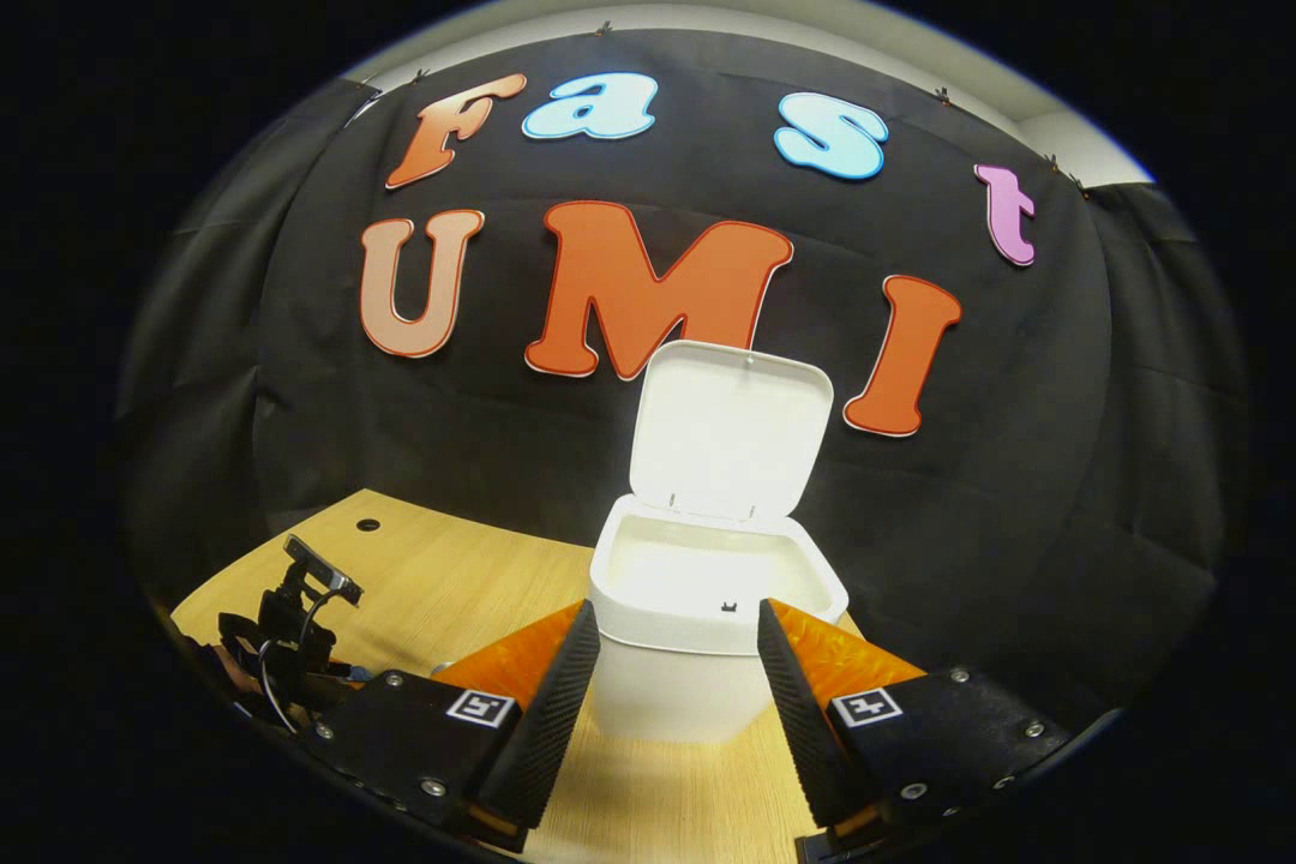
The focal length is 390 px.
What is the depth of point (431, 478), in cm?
66.9
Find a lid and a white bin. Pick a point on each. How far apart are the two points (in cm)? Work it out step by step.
Lid: at (733, 400), depth ≈ 36.3 cm
White bin: at (706, 550), depth ≈ 41.7 cm
Offset across the image ≈ 18.4 cm
Depth offset = 41.7 − 36.3 = 5.4 cm
Total distance = √(offset across the image² + depth offset²) = √(18.4² + 5.4²) = 19.2 cm
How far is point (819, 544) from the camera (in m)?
0.668
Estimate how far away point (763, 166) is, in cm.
39.4
